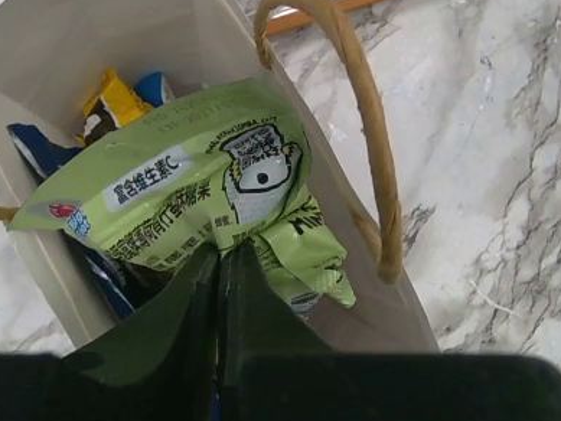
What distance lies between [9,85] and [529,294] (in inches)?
13.03

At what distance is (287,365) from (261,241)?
109 millimetres

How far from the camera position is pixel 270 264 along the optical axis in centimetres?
14.3

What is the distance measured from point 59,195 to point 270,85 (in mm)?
73

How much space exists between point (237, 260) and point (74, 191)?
0.156 ft

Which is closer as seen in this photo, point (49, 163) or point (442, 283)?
point (49, 163)

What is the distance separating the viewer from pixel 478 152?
0.37m

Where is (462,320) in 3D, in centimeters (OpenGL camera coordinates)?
(11.6, -7.0, -37.1)

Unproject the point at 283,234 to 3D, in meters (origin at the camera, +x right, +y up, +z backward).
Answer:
(0.001, -0.006, -0.142)

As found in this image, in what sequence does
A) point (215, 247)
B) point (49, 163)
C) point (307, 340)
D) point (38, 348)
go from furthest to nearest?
point (38, 348) → point (49, 163) → point (215, 247) → point (307, 340)

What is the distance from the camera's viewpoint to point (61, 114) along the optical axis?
23.0 cm

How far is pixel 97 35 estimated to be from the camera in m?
0.20

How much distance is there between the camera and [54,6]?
17.0cm

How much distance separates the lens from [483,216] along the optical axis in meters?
0.37

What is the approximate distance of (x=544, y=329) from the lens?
0.38 meters

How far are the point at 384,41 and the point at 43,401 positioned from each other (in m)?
0.37

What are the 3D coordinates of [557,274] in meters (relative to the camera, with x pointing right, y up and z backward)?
(0.179, -0.041, -0.376)

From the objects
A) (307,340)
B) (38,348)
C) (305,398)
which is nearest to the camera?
(305,398)

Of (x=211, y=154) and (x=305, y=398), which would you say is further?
(x=211, y=154)

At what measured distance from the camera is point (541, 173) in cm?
37.7

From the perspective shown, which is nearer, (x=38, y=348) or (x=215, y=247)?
(x=215, y=247)

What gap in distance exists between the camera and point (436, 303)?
37.0 cm

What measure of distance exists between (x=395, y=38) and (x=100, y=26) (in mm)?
228
